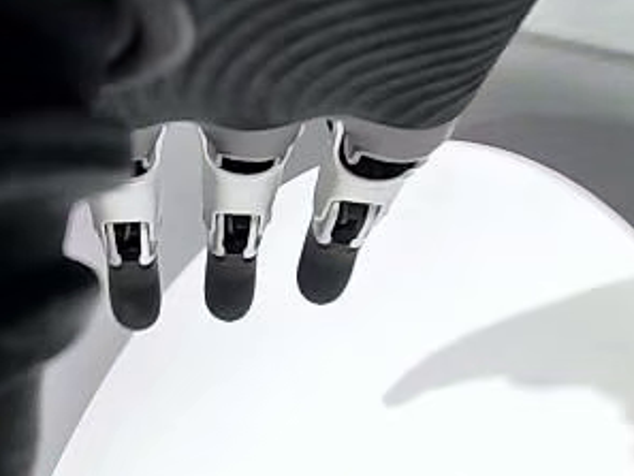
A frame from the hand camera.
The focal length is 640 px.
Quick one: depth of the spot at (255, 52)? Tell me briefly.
0.067 m or so.
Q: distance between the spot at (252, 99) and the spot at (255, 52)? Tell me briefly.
approx 0.008 m
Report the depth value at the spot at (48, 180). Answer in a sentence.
The camera is 0.053 m from the spot at (48, 180).
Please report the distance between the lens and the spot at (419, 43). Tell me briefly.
Depth: 0.070 m.
